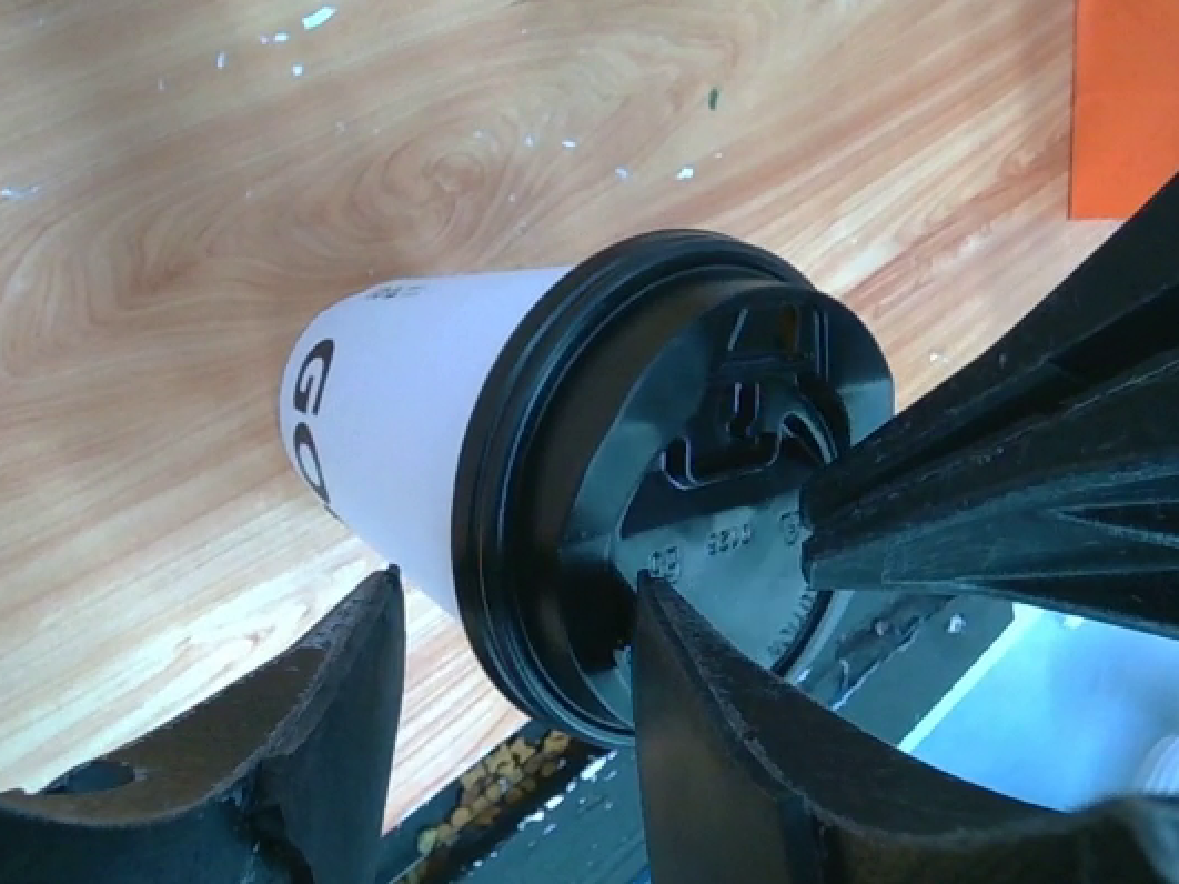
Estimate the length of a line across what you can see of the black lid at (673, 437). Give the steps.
Actual size: about 8.4 cm
Edge pixels: (576, 730), (739, 242)
Size in pixels = sqrt((739 - 576)^2 + (730 - 242)^2) = 515 px
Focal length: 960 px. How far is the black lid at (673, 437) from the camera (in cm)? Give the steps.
Depth = focal length * actual size / size in pixels = 960 * 8.4 / 515 = 15.7 cm
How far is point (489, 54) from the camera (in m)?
0.252
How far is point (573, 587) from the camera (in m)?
0.142
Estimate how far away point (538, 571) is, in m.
0.142
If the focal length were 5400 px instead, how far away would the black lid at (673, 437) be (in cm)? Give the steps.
Depth = focal length * actual size / size in pixels = 5400 * 8.4 / 515 = 88.1 cm
